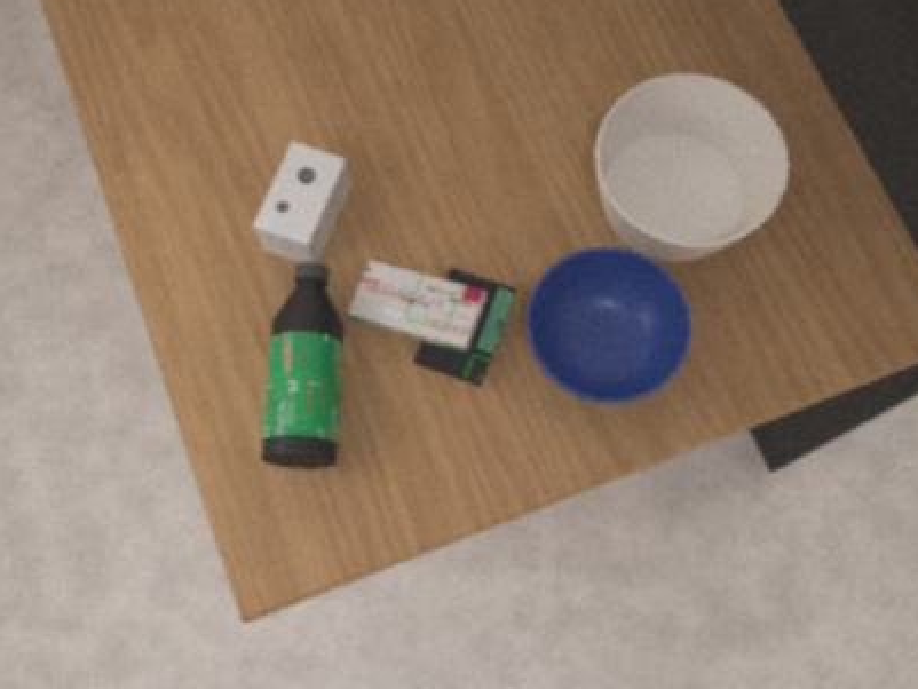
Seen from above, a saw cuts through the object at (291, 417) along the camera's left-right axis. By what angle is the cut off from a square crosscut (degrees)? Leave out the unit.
2

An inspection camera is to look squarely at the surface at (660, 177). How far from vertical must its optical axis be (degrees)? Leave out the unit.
0

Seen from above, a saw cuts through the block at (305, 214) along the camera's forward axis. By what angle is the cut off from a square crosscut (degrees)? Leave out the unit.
70

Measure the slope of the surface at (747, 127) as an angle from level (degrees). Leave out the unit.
76

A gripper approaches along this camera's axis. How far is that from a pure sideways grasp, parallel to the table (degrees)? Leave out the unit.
71

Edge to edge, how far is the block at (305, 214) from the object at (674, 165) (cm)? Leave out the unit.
21

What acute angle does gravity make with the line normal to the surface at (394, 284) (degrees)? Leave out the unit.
10

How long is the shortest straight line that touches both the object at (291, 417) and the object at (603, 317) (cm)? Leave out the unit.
15

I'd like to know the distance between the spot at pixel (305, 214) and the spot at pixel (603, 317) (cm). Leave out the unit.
27

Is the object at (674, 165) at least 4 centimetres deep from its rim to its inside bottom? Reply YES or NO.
YES.

